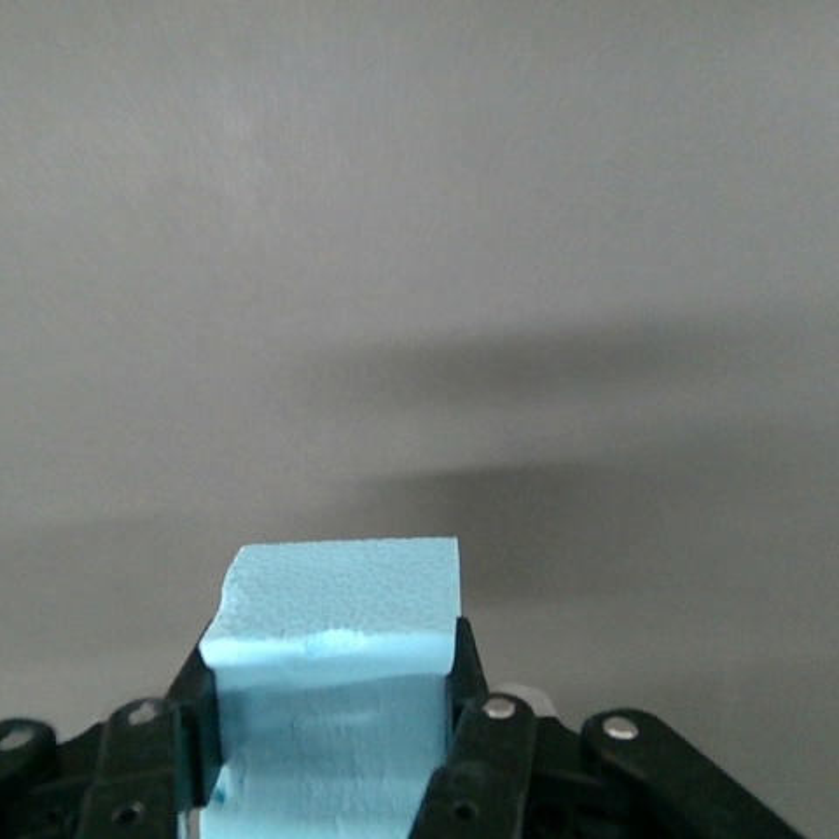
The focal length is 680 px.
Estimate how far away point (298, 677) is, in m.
0.129
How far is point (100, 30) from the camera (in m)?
0.276
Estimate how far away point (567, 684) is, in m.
0.356
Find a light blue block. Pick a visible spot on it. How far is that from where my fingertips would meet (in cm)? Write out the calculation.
Where the fingertips would meet: pixel (340, 683), depth ≈ 16.4 cm
Light blue block: pixel (329, 642), depth ≈ 12.9 cm
Forward = object depth - fingertip depth = 12.9 - 16.4 = -3.5 cm
Right of the fingertips ≈ 0.0 cm
Down from the fingertips ≈ -2.1 cm
Total distance = sqrt(forward^2 + right^2 + down^2) = sqrt((-3.5)^2 + 0.0^2 + (-2.1)^2) = 4.1 cm
